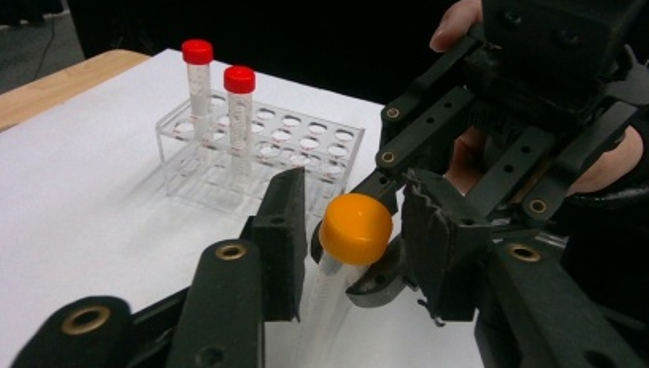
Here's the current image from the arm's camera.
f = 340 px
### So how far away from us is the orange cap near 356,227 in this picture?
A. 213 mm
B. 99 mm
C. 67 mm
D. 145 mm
B

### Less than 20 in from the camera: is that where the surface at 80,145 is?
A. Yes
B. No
A

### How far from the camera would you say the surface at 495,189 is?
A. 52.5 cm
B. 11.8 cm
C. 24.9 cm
B

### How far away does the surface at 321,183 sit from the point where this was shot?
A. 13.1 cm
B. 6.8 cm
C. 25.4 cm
C

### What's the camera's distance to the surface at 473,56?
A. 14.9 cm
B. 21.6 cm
A

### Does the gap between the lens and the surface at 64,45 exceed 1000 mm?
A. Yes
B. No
A

